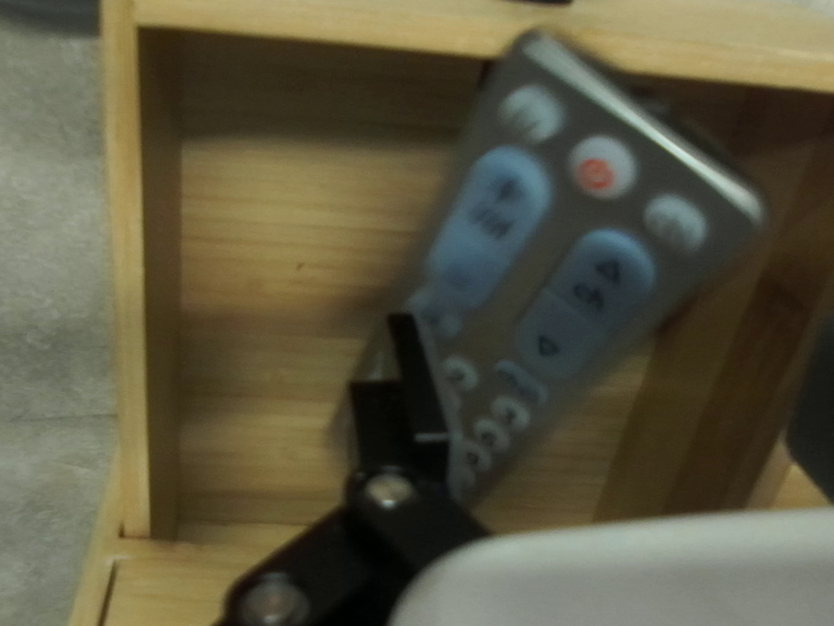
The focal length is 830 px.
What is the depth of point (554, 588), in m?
0.076
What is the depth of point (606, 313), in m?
0.155
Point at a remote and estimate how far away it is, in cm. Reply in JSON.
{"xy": [601, 210], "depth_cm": 14.6}
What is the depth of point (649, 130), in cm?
13.6
